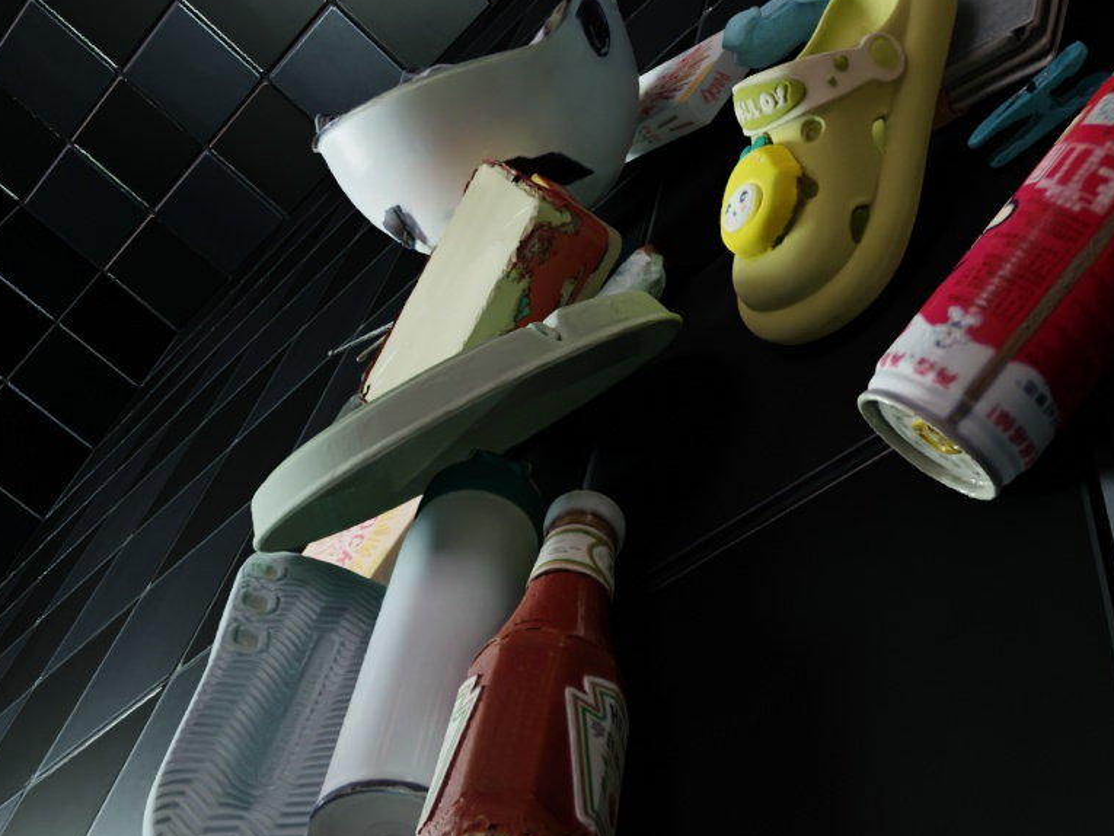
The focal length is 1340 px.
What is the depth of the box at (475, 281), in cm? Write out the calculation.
Edges: (506, 162), (372, 403)
True size ≈ 15.8 cm
Size in the image = √((506 − 372)² + (403 − 162)²) = 276 px
Depth = focal length × true size / size in the image = 1340 × 15.8 / 276 = 76.7 cm
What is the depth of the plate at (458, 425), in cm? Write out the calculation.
Edges: (252, 525), (672, 311)
True size ≈ 22.6 cm
Size in the image = √((672 − 252)² + (525 − 311)²) = 471 px
Depth = focal length × true size / size in the image = 1340 × 22.6 / 471 = 64.3 cm
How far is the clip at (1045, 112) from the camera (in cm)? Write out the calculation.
Edges: (969, 147), (1086, 46)
True size ≈ 6.1 cm
Size in the image = √((1086 − 969)² + (147 − 46)²) = 155 px
Depth = focal length × true size / size in the image = 1340 × 6.1 / 155 = 52.7 cm
